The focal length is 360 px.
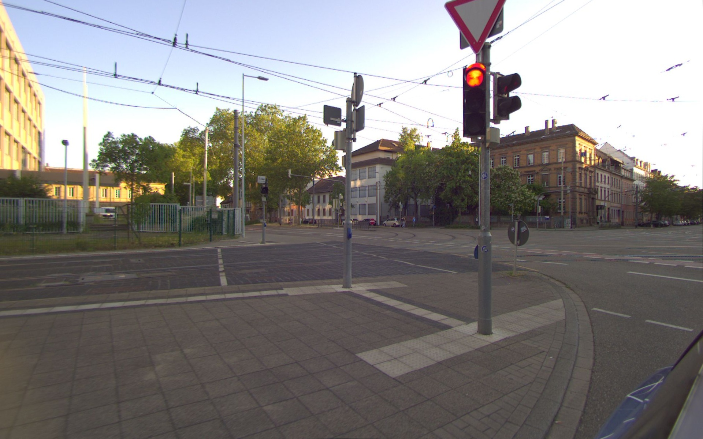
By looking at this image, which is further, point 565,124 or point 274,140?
point 565,124

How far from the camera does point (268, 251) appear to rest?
46.2 ft

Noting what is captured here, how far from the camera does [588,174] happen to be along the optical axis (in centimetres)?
6504

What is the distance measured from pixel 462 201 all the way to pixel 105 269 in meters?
48.3

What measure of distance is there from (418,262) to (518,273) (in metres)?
3.03

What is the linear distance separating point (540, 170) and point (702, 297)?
219ft

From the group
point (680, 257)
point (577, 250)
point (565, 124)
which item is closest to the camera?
point (680, 257)

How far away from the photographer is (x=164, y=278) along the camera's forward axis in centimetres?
804

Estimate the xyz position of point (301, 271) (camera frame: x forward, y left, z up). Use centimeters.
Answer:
(878, 108, -131)

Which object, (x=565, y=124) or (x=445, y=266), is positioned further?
(x=565, y=124)

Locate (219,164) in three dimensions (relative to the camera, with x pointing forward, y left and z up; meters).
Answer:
(63.55, 22.23, 8.48)

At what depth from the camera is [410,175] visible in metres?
57.6

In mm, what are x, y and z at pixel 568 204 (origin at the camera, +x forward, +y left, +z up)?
(61991, -37772, 1821)

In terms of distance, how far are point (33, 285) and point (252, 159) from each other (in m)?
52.8

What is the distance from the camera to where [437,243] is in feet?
61.8

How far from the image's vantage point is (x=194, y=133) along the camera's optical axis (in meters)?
65.8

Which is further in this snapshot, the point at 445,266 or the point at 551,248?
the point at 551,248

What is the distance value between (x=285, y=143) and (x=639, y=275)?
4898 centimetres

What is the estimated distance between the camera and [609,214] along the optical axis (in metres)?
62.9

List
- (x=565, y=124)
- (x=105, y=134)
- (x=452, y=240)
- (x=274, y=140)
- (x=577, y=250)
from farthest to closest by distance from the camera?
(x=565, y=124) → (x=274, y=140) → (x=452, y=240) → (x=105, y=134) → (x=577, y=250)

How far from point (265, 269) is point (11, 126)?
158 feet

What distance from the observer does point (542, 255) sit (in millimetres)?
12803

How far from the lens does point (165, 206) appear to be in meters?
25.1
